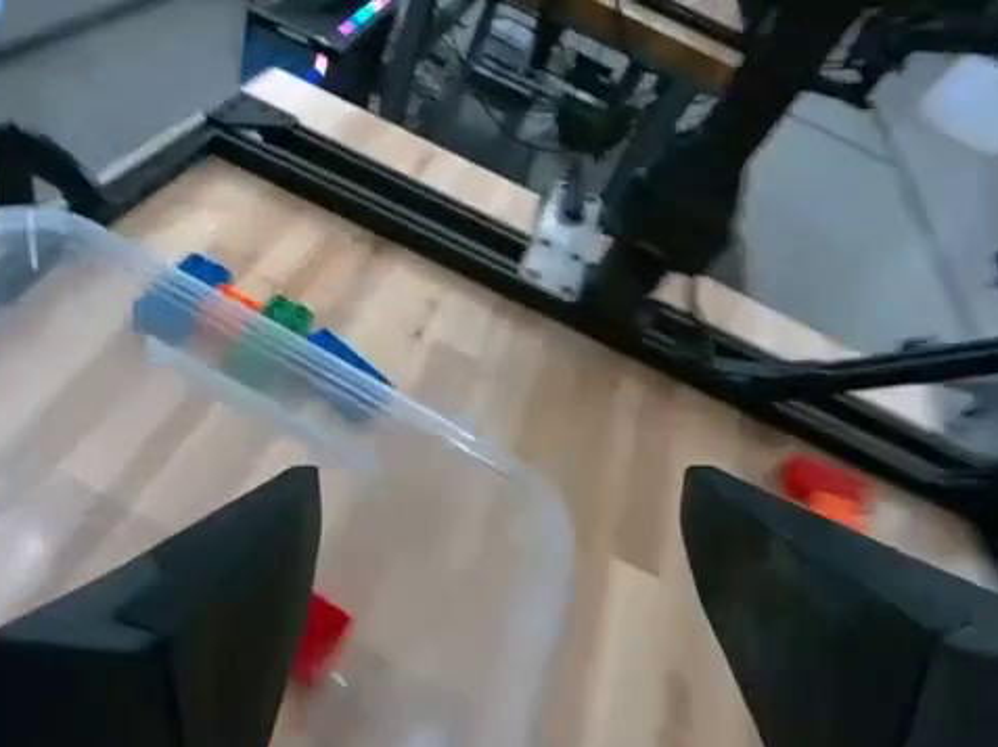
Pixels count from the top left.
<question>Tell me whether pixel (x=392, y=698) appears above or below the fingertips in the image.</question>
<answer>below</answer>
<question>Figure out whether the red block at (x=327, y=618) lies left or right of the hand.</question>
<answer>left</answer>
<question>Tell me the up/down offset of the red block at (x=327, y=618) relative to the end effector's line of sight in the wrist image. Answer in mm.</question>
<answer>158 down</answer>
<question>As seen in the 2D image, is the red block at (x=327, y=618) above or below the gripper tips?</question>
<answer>below</answer>
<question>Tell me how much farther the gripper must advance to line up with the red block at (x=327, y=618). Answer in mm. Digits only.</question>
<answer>166</answer>
